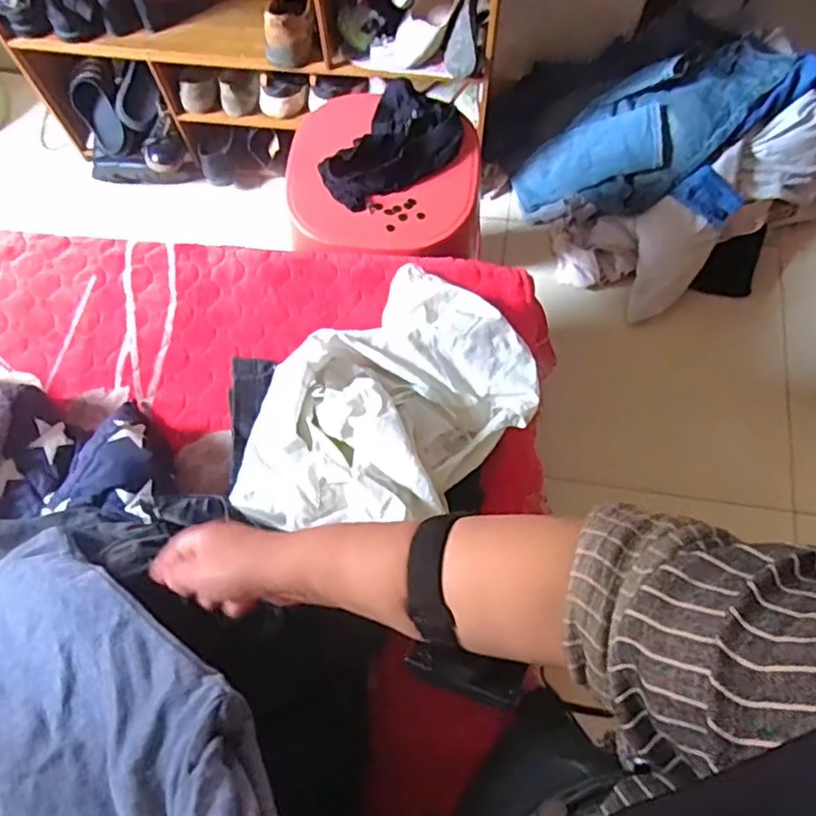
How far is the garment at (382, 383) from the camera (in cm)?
76.8
